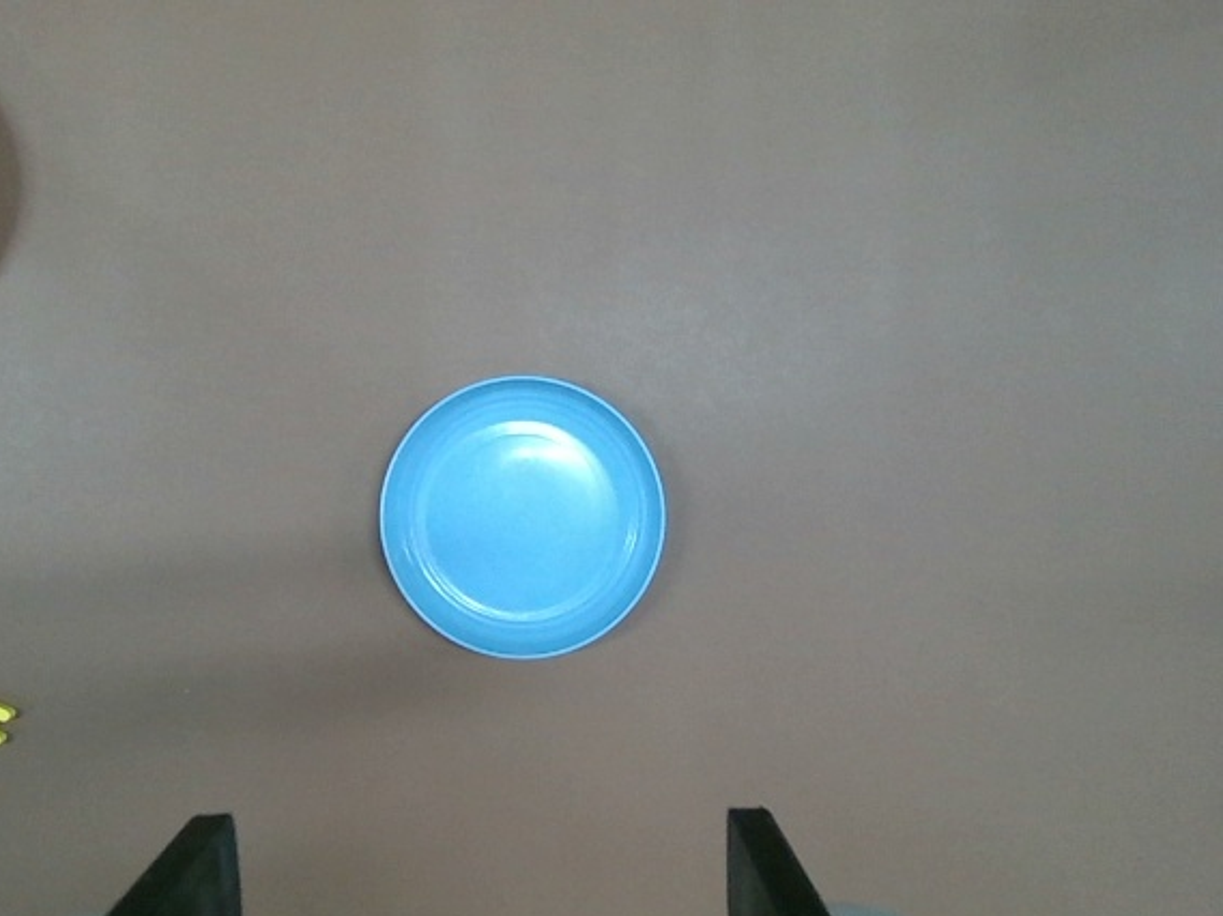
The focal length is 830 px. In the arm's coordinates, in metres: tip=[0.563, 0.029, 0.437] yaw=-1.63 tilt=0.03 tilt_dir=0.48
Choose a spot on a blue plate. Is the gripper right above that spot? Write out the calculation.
Blue plate: at (521, 519)
Going straight down, the gripper lands at: (527, 546)
Error right in the picture ≈ -0.004 m
Error up in the picture ≈ 0.020 m
Picture right, in the arm's axes = (cos(yaw), sin(yaw)) = (cos(-1.63), sin(-1.63)) = (-0.059, -0.998)
Picture up, in the arm's axes = (-sin(yaw), cos(yaw)) = (0.998, -0.059)
Move = error right × picture right + error up × picture up = -0.004 × (-0.059, -0.998) + 0.020 × (0.998, -0.059) = (0.020, 0.003) m
New position = tip + move = (0.563, 0.029) + (0.020, 0.003) = (0.583, 0.032) m
Distance to move = √(0.020² + 0.003²) = 0.02022 m
Lined up (within 0.02 m)? 0.02022 ≥ 0.02, so no
